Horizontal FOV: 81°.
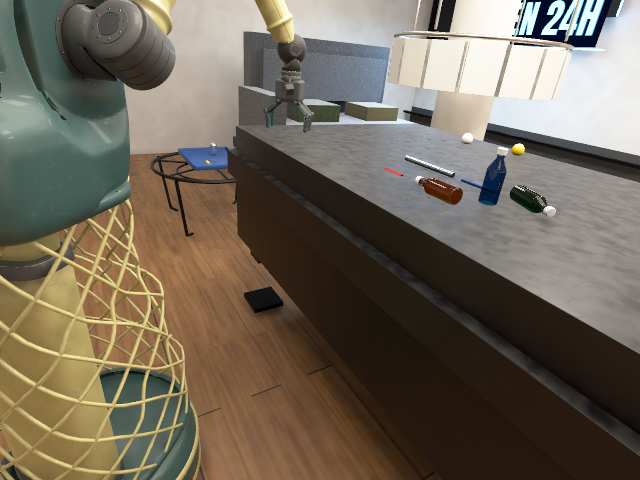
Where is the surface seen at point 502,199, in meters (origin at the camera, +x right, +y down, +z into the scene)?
(0.557, -0.124, 1.144)

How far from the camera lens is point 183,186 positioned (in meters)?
3.976

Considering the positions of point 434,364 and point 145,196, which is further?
point 145,196

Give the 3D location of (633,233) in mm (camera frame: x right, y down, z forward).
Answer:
(818, -17, 977)

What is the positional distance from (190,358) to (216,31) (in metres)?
4.462

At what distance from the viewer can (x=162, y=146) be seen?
198.80 inches

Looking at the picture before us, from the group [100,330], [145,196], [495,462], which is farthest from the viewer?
[145,196]

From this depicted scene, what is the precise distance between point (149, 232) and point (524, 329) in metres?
2.864

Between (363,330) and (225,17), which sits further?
(225,17)

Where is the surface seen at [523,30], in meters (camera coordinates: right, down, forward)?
(2.643, -2.721, 4.866)

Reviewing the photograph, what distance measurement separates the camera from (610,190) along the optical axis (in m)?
1.344

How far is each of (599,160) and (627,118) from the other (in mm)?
503

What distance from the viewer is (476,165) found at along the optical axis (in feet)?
4.987

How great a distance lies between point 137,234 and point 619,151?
5.093 m

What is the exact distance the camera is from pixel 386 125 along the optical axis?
7.432 ft

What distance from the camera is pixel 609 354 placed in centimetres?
57.8

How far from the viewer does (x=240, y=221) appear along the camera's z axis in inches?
80.10

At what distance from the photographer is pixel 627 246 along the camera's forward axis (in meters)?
0.896

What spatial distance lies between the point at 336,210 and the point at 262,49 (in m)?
3.583

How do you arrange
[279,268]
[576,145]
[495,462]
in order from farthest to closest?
[576,145], [279,268], [495,462]

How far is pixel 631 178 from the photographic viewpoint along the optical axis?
419.0 centimetres

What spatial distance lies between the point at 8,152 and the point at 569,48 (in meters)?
3.042

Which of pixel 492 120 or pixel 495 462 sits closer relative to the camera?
pixel 495 462
